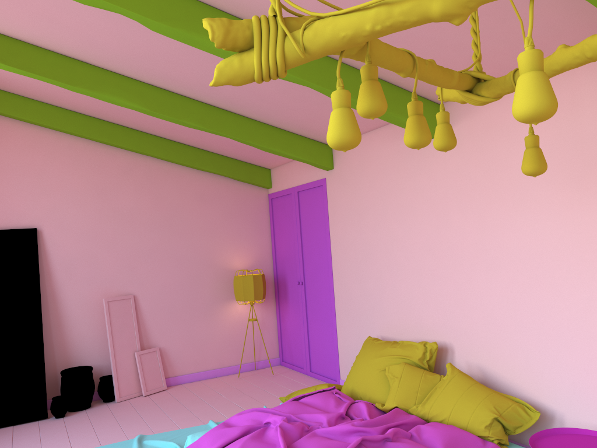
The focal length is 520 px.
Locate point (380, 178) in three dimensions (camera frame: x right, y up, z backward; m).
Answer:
(0.86, 0.54, -5.41)

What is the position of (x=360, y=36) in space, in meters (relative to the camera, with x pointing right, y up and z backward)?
(0.17, 0.53, -1.41)

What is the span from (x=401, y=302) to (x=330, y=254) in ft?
4.48

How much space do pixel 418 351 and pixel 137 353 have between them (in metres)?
3.75

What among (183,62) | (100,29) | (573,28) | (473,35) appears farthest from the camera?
(183,62)

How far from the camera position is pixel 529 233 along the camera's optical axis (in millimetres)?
3865

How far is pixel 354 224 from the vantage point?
19.3 feet

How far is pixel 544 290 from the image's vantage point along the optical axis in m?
3.78

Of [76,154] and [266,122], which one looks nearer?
[266,122]

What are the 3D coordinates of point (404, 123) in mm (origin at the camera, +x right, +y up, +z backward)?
(914, 921, -4467)

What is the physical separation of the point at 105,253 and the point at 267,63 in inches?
227

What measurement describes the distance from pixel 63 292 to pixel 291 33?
588 cm

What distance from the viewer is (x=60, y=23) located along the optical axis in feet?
13.9

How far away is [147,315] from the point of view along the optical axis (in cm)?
689

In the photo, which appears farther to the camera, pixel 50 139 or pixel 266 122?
pixel 50 139

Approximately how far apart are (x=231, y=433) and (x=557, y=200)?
9.59 feet

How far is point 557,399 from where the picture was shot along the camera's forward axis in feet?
12.2

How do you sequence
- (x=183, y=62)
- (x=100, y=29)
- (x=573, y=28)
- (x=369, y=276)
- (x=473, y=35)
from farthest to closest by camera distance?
(x=369, y=276) → (x=183, y=62) → (x=100, y=29) → (x=573, y=28) → (x=473, y=35)

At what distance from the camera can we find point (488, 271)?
4.22 metres

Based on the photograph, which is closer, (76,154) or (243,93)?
(243,93)

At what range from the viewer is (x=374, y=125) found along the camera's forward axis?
5335mm

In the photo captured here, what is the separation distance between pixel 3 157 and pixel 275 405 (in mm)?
4363

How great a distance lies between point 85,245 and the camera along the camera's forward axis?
6581 mm
